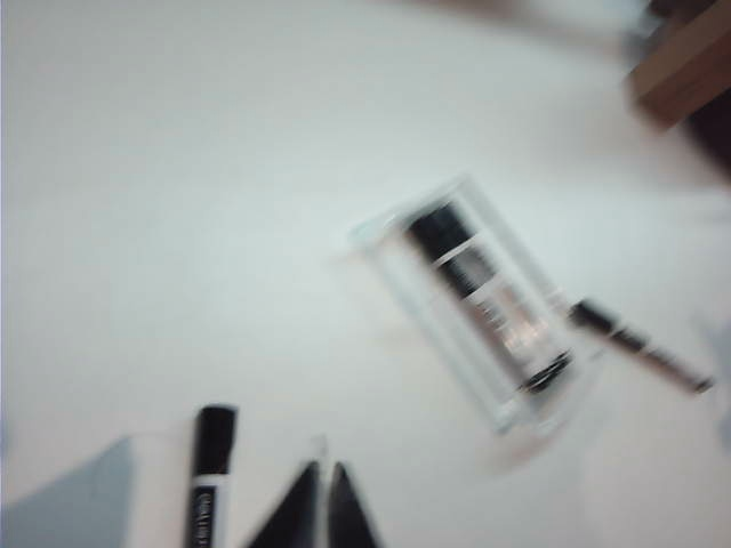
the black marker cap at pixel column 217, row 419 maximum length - 30 mm.
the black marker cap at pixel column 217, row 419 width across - 17 mm.
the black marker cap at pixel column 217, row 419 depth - 252 mm.
